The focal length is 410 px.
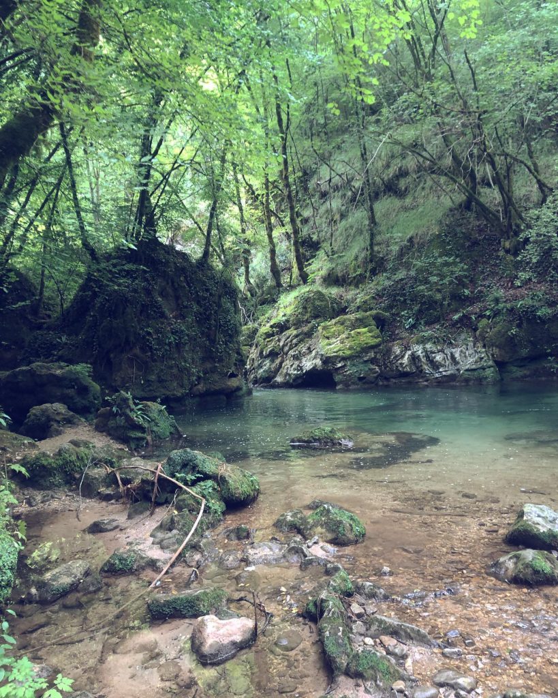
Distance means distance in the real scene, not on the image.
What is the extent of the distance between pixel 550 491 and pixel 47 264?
11.9 m

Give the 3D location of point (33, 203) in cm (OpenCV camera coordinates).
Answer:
(-811, -480, 1338)

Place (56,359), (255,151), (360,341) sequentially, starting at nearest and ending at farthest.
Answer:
(255,151)
(56,359)
(360,341)

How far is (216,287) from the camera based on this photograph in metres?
16.8

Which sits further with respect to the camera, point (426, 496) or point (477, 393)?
point (477, 393)

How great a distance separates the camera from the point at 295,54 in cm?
870

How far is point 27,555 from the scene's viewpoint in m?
4.10

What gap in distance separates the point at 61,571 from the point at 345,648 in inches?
101

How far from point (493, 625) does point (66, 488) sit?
5.80 metres

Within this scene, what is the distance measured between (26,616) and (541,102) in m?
20.5

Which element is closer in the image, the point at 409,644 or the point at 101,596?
the point at 409,644

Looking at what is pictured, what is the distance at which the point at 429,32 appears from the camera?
15.8 metres

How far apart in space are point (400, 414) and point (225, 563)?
8.34 m

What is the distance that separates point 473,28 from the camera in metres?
9.90

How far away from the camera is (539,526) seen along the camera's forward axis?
3.86 meters

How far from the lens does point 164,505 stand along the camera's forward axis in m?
5.40

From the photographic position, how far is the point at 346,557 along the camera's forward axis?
388cm

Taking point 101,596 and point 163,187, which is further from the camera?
point 163,187

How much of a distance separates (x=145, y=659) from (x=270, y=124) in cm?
1594

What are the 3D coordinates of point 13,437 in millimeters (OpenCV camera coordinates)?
(-4804, 1612, 7359)

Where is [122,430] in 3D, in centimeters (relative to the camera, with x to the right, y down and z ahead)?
(-354, 185, 922)

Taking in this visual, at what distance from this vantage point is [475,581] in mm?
3367

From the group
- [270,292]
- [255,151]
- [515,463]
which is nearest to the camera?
[515,463]
